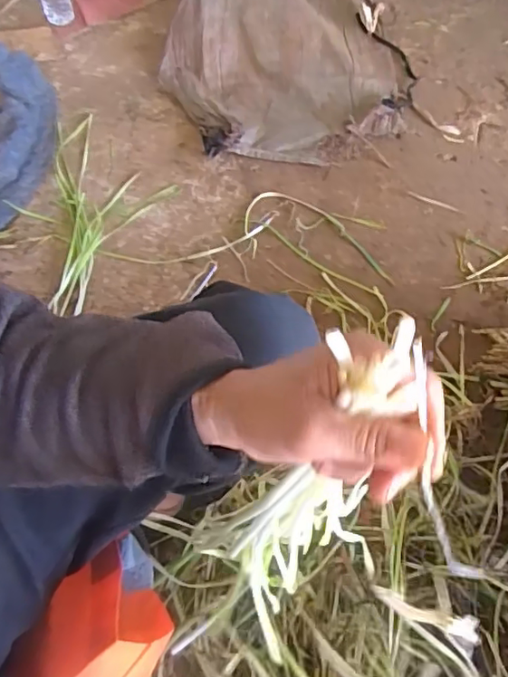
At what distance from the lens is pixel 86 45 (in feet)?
4.09

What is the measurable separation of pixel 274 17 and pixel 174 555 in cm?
107.5

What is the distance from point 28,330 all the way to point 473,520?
590 mm

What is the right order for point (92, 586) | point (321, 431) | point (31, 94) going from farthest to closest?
1. point (31, 94)
2. point (92, 586)
3. point (321, 431)

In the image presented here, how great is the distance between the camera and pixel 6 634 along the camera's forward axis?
0.46 m

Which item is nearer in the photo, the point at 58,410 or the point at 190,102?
the point at 58,410

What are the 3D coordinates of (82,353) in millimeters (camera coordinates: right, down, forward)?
(-106, 8, 352)

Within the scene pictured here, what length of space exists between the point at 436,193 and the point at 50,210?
0.72 meters

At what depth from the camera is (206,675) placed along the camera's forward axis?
60.2 cm

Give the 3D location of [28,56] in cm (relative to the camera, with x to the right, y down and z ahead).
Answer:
(-49.6, -62.7, 121.9)

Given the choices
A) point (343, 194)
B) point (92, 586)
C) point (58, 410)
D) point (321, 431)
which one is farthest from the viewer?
point (343, 194)

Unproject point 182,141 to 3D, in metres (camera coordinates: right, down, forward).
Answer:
(-0.140, -0.394, 1.094)

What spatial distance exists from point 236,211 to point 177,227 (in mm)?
112

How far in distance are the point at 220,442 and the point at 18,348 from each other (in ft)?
0.50

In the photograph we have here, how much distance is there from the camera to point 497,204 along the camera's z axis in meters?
1.01

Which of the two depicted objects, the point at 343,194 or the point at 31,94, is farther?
the point at 31,94

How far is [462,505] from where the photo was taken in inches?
28.12

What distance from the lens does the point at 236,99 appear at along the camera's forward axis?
3.871 ft

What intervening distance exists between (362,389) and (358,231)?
2.525ft

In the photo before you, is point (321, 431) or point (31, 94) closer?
point (321, 431)

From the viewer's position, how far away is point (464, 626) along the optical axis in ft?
1.00

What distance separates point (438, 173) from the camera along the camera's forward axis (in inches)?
41.62

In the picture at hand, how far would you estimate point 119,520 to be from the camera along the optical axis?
17.58 inches
